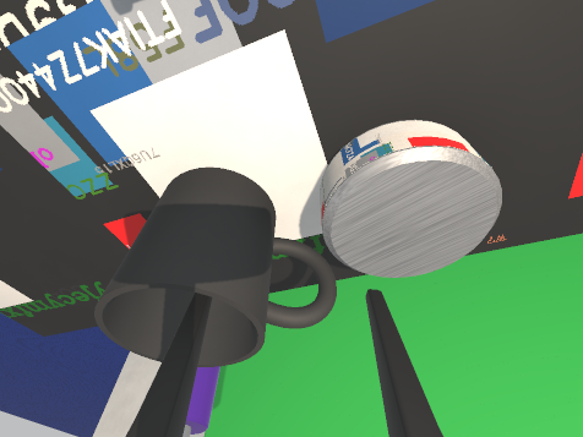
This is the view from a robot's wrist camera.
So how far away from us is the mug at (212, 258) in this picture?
Around 11.7 centimetres.
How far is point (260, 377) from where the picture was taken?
Around 55.1 centimetres.
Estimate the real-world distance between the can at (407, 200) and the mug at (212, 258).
Around 8.8 centimetres.
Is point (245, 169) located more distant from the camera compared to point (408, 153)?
Yes.
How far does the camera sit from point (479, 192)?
Around 12.8 centimetres.
